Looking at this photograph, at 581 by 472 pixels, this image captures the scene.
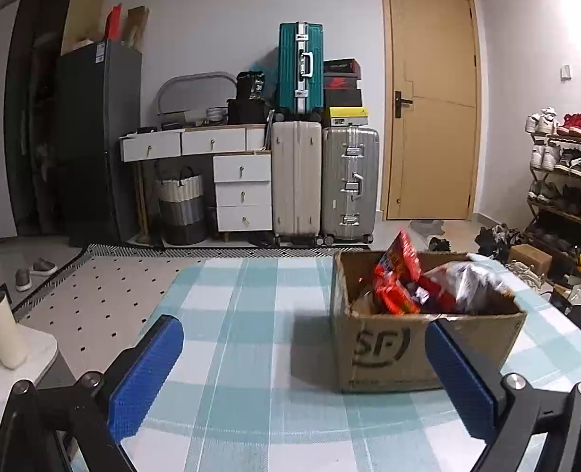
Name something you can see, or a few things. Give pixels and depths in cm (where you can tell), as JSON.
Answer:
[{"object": "shoe rack", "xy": [575, 174]}, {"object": "silver-white bag", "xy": [471, 280], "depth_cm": 31.3}, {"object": "checked tablecloth", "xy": [264, 410], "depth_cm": 32.1}, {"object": "door", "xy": [429, 98], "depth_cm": 228.5}, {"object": "brown cardboard box", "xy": [386, 354], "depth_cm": 29.6}, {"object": "red bag", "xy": [398, 264], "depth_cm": 39.3}]

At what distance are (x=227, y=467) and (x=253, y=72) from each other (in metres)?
2.20

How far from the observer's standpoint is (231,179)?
204.2 centimetres

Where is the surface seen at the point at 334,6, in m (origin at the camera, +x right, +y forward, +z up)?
(0.352, 1.915, 1.994)

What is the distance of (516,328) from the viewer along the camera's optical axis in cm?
26.6

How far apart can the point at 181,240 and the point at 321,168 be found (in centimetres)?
120.6

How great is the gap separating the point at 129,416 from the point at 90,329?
155.8 cm

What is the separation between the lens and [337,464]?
243 millimetres

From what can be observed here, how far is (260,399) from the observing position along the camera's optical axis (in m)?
0.34

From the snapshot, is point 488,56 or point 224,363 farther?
point 488,56

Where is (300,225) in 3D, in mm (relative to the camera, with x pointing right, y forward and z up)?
(71, 2151, 81)

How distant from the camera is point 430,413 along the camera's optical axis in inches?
11.45

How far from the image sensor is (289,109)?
6.439 feet

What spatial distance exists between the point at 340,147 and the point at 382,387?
1.83 meters

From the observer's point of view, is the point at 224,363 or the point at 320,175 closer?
the point at 224,363

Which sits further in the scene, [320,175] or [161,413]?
[320,175]

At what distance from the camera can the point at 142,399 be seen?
0.07 meters

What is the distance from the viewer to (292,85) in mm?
1902
